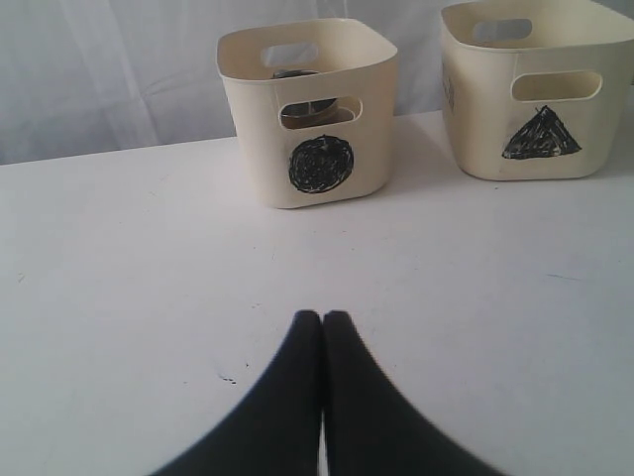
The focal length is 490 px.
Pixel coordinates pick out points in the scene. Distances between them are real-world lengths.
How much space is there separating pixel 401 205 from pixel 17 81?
59.9cm

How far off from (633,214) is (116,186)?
569 millimetres

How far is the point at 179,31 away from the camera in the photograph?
2.311 ft

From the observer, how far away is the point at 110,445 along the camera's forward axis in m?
0.30

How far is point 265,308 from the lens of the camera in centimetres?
39.5

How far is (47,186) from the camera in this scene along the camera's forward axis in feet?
2.08

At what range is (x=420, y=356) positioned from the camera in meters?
0.34

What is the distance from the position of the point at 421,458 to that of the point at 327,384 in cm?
3.1

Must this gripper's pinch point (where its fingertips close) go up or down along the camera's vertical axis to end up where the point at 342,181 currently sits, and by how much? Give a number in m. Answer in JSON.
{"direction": "up", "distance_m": 0.067}

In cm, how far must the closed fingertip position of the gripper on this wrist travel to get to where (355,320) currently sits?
26.1

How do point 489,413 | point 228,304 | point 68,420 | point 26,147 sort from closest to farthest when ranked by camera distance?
point 489,413 < point 68,420 < point 228,304 < point 26,147

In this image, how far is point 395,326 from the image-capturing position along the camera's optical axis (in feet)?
1.20

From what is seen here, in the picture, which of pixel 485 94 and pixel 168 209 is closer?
pixel 485 94

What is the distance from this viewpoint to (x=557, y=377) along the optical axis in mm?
315

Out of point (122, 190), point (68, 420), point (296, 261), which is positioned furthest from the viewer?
point (122, 190)

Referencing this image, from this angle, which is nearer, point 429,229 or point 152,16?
point 429,229

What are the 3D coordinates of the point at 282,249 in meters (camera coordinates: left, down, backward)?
(0.031, 0.032, -0.466)

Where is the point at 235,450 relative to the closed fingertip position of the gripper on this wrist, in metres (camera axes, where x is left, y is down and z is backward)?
(0.012, -0.001, 0.056)

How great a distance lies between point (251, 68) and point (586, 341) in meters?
0.50

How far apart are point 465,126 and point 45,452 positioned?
1.496ft

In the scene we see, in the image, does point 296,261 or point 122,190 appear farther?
point 122,190

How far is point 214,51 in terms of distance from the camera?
72.1 centimetres

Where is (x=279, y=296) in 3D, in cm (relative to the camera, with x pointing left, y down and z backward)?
(3.0, 6.7, -40.7)

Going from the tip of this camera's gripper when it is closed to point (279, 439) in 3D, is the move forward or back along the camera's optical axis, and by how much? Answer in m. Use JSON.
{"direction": "back", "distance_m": 0.053}

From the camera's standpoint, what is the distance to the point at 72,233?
1.734ft

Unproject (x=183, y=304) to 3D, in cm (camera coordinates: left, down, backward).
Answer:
(11.0, 7.5, -41.0)

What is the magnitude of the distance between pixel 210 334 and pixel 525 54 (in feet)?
1.18
